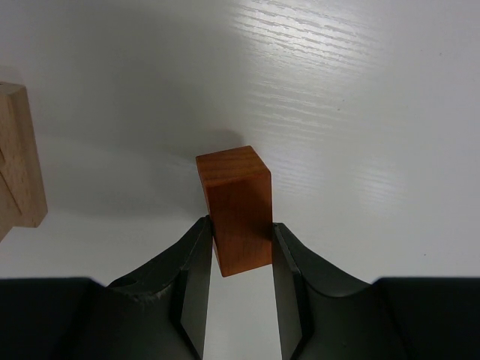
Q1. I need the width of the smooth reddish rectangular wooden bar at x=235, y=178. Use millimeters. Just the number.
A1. 29

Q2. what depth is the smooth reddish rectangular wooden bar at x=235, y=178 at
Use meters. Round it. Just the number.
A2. 0.13

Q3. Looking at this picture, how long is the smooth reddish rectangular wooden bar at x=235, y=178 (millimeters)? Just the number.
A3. 63

